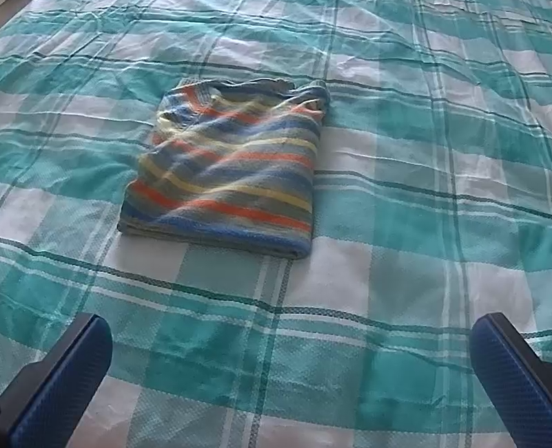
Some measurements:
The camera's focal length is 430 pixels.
1. Estimate depth: point 300,358. Give it in centimeters. Number only.
33
2. What's nearer the camera in this picture, point 458,424 or point 246,252?
point 458,424
3. What's the camera depth reading for point 103,63 in centimeters? Number only.
59
4. What is the distance between the camera and point 87,11 in centimeters? Number only.
70
